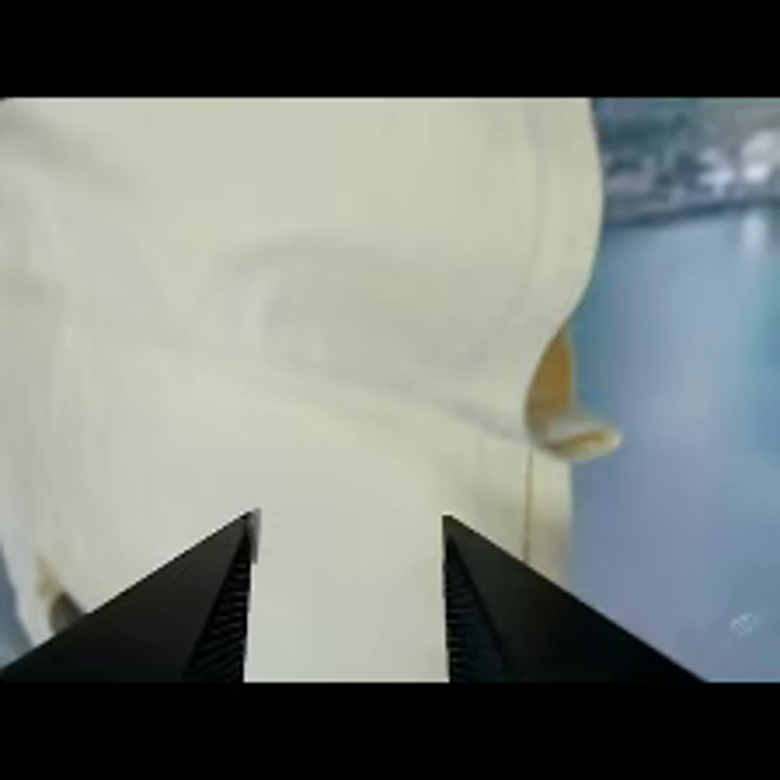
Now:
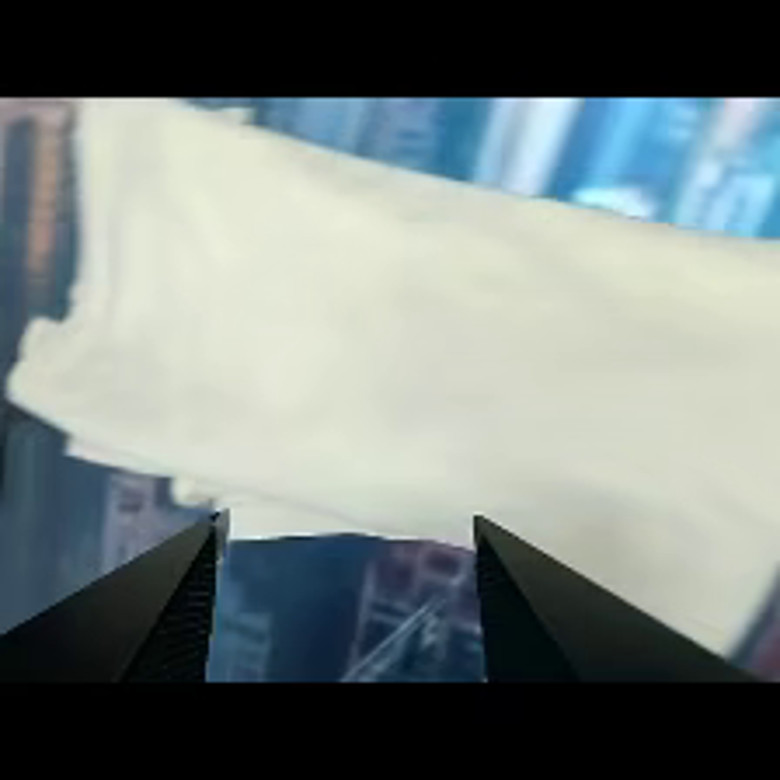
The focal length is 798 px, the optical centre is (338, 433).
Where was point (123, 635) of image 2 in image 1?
on the gripper
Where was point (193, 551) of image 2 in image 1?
on the gripper
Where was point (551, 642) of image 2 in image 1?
on the gripper
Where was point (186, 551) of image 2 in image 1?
on the gripper
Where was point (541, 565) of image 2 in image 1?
on the gripper
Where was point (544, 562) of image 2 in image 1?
on the gripper
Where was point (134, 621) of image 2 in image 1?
on the gripper
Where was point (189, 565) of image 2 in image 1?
on the gripper
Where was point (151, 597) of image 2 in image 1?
on the gripper
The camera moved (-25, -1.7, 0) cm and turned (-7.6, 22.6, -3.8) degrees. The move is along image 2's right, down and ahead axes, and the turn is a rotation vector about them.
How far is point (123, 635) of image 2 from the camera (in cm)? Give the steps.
In image 1: it moves with the camera, so can't triangulate
Depth by eye ~ 12.8 cm
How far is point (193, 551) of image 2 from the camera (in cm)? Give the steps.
In image 1: it moves with the camera, so can't triangulate
Depth by eye ~ 16.6 cm
